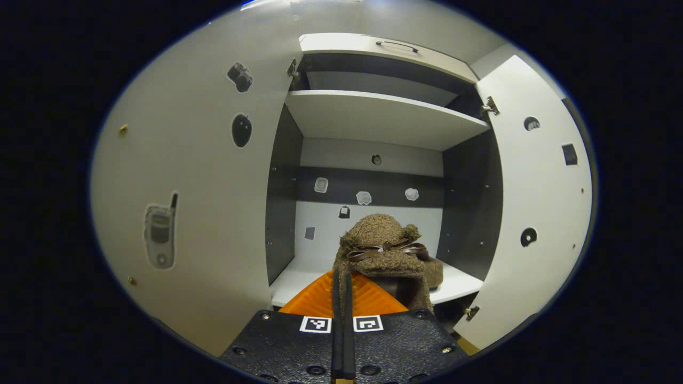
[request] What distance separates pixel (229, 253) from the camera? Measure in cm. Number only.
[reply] 14.4
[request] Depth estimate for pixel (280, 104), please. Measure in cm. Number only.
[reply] 23.8
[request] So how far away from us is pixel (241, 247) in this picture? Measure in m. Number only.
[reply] 0.171
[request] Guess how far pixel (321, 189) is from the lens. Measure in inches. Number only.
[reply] 20.0
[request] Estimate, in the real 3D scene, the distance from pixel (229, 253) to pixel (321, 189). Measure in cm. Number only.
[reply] 37.9
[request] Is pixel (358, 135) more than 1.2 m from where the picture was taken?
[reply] No.
